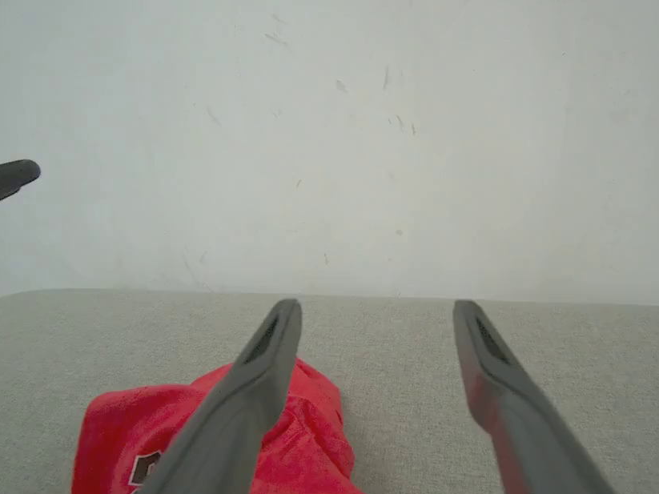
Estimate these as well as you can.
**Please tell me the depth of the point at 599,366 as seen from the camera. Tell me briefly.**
Estimated at 31.9 cm.

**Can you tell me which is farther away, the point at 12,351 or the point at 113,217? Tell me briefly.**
The point at 113,217, I'd say.

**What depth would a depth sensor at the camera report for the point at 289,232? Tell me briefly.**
I'd estimate 65.8 cm.

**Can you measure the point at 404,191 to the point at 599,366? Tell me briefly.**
Approximately 34.1 cm.

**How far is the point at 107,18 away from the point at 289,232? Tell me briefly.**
That's roughly 39.6 cm.

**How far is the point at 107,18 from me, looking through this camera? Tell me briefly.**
That's 60.1 cm.

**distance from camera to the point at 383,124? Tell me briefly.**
It's about 54.6 cm away.

